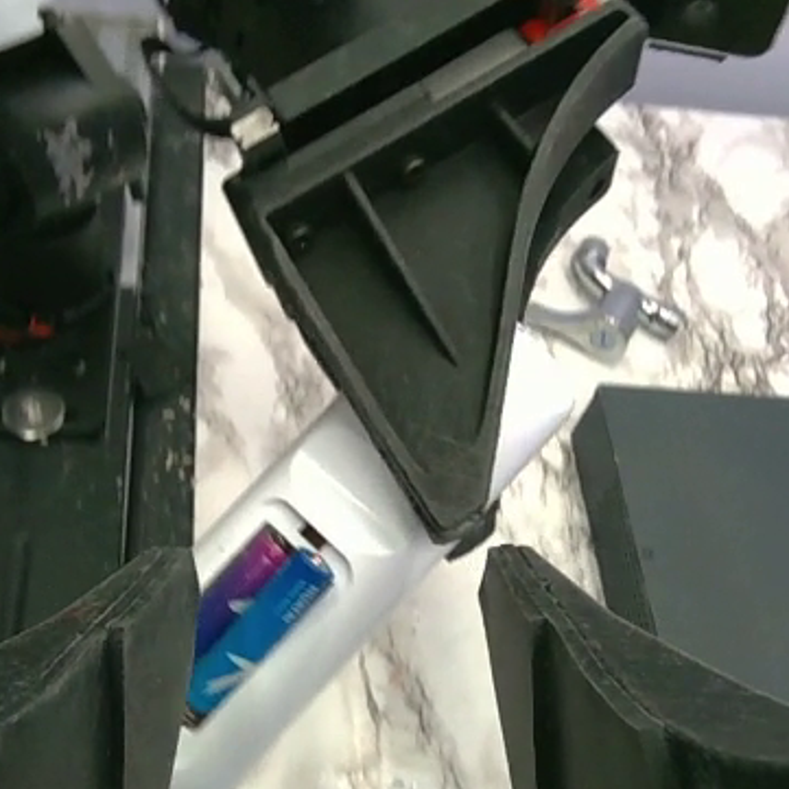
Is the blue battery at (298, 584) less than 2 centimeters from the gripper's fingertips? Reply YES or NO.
NO
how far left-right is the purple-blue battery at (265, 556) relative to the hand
left 1.8 centimeters
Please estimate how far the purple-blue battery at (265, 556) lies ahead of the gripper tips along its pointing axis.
about 2.6 centimeters
